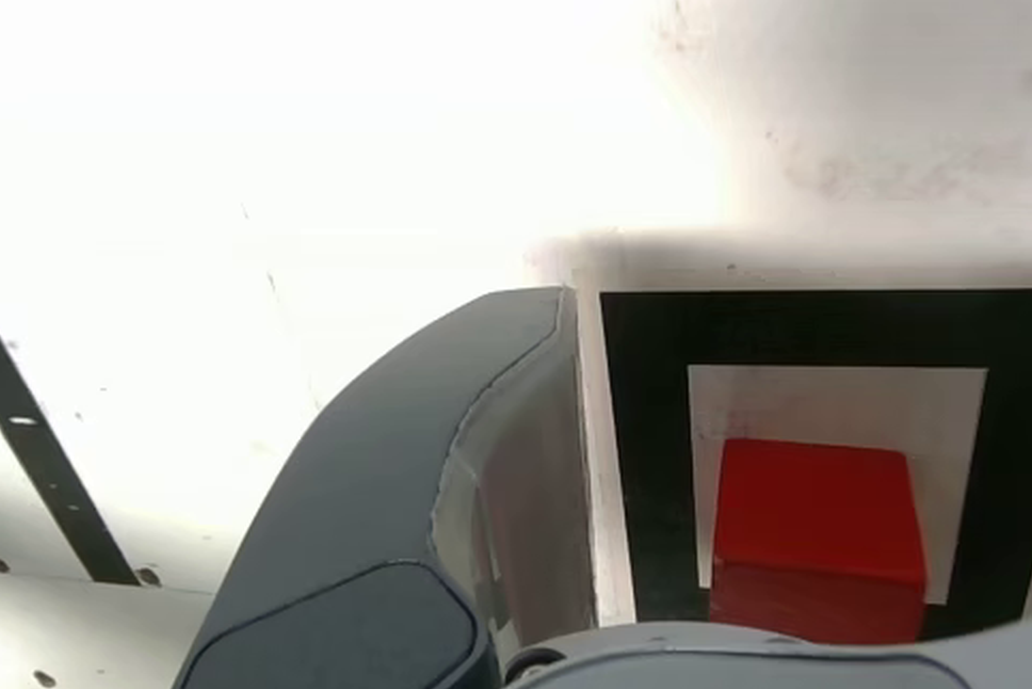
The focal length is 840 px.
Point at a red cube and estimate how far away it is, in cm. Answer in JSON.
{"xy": [817, 562], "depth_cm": 15.9}
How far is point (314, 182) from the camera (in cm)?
18.0
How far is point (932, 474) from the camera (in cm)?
18.7
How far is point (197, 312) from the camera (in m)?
0.207
